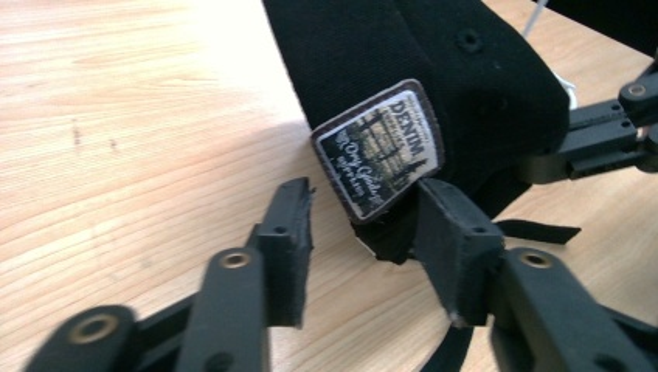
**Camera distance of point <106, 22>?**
Point <106, 22> sits about 33.5 centimeters away.

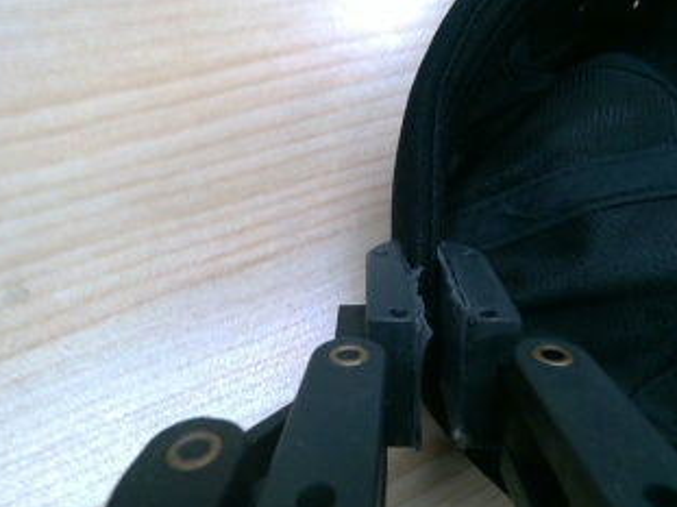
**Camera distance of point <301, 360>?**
Point <301, 360> sits about 12.3 centimeters away.

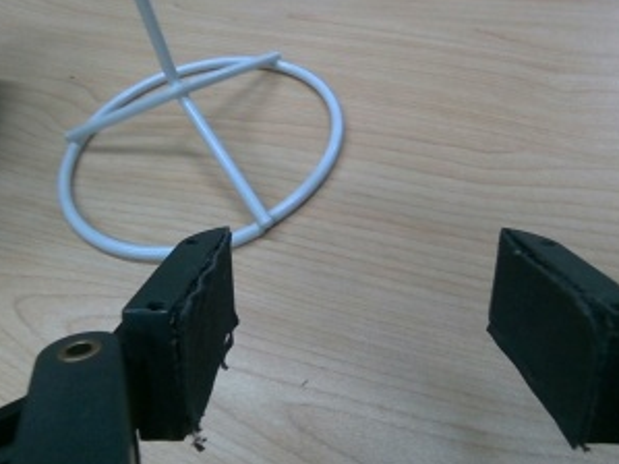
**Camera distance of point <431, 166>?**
Point <431, 166> sits about 18.8 centimeters away.

